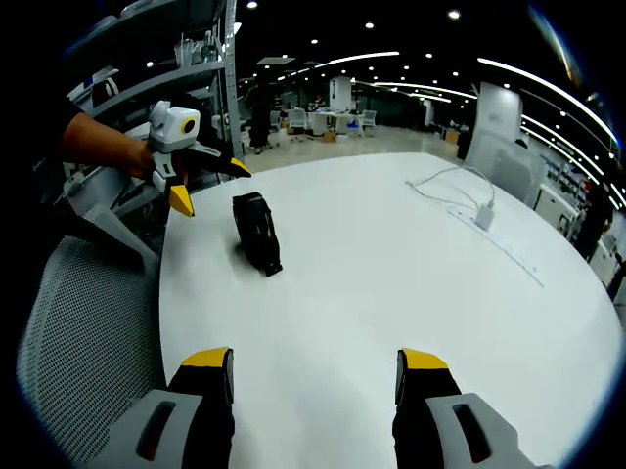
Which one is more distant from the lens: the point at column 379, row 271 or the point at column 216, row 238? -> point at column 216, row 238
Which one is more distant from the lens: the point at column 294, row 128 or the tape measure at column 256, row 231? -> point at column 294, row 128
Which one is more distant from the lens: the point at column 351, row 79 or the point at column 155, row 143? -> point at column 351, row 79
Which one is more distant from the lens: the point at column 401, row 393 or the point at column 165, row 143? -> point at column 165, row 143
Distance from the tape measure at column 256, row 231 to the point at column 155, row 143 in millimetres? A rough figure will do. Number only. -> 213
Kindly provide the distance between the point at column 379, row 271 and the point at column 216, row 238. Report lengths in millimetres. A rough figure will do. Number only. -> 263
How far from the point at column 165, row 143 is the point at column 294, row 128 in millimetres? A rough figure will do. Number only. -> 4737
